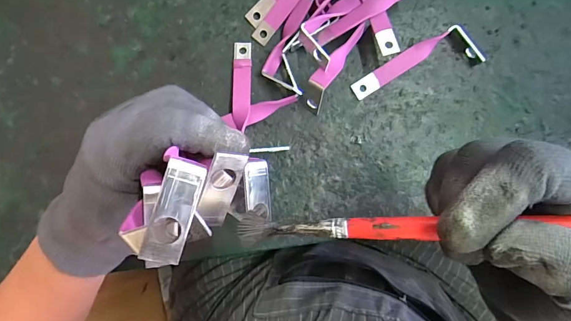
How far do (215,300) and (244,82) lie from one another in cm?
26.2

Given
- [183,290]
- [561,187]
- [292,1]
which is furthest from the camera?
[183,290]

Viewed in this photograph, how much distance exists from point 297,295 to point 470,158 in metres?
0.247

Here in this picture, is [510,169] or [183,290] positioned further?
[183,290]

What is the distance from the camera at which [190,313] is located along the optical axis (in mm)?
424

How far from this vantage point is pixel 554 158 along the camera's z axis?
0.439 feet

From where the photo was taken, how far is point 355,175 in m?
0.321

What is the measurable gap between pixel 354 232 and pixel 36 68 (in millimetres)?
333

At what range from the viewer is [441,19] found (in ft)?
1.056

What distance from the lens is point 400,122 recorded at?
12.67 inches

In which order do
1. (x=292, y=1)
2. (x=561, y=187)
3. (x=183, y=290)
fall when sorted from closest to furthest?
(x=561, y=187)
(x=292, y=1)
(x=183, y=290)

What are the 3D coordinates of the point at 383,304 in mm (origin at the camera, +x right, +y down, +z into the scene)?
(96, 140, 350)

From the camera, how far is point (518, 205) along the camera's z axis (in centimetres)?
13.6

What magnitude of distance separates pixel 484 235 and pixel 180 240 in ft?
0.384

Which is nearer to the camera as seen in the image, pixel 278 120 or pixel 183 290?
pixel 278 120

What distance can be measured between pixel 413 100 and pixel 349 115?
59 mm

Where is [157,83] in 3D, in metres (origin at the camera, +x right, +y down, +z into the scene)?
(-0.118, -0.071, 0.325)

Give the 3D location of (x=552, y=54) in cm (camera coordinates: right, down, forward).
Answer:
(23.8, -9.4, 31.8)

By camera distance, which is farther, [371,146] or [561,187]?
[371,146]

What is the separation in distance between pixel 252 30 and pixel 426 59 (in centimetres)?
16.0

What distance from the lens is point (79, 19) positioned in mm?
327

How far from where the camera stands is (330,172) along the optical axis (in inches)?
12.63

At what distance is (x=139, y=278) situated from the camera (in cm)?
53.7
